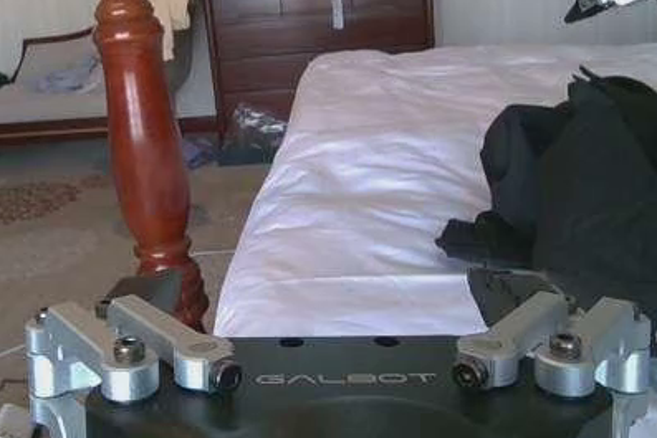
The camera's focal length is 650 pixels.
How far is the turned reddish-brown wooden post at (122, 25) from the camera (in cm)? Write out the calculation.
Real span ~ 7.3 cm
Edges: (96, 30), (154, 19)
Span in pixels = sqrt((154 - 96)**2 + (30 - 19)**2) = 59 px
Depth = focal length * real span / span in pixels = 650 * 7.3 / 59 = 80.4 cm
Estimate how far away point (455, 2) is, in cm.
375.5
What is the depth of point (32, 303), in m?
1.94
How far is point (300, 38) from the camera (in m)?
3.36
